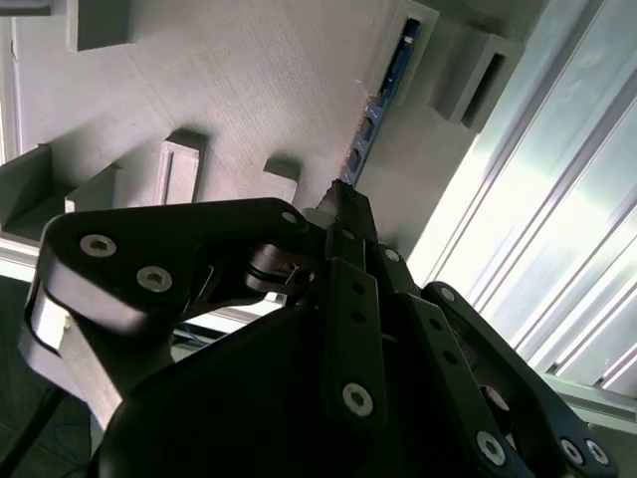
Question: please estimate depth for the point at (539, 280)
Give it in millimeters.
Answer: 236 mm.

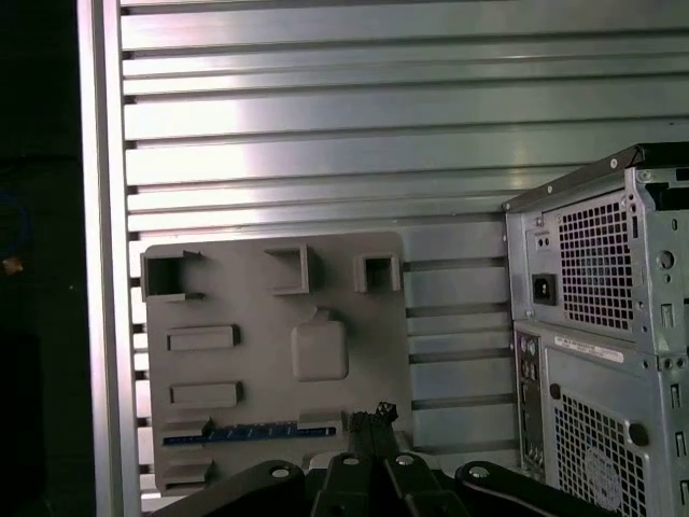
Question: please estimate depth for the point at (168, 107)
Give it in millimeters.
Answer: 370 mm.

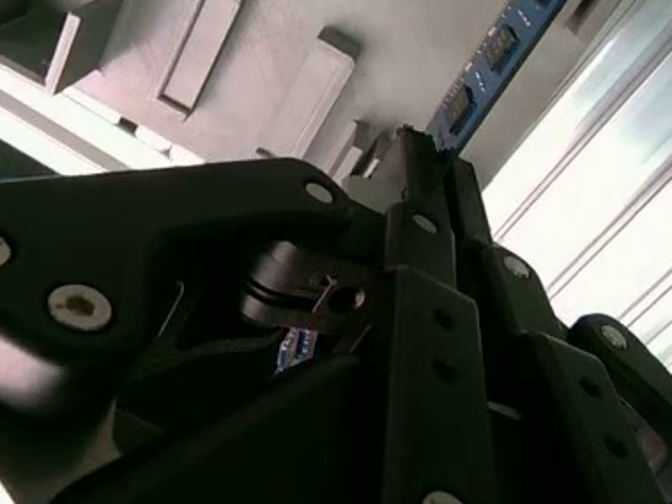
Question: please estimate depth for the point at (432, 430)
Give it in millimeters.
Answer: 77 mm.

